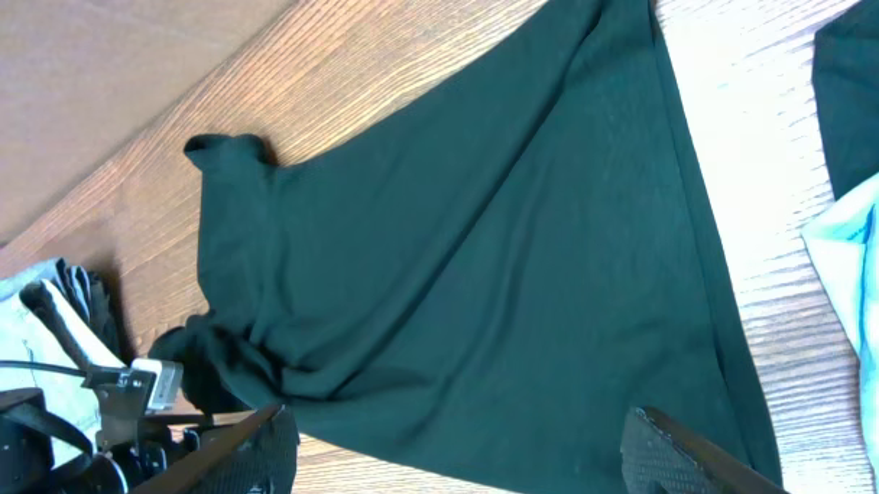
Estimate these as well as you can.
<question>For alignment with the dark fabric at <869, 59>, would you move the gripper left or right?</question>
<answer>Right.</answer>
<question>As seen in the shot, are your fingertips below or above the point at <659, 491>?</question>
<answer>Above.</answer>
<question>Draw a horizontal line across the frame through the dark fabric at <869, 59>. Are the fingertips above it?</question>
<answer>No.</answer>
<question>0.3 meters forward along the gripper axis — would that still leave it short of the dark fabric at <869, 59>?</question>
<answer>No.</answer>
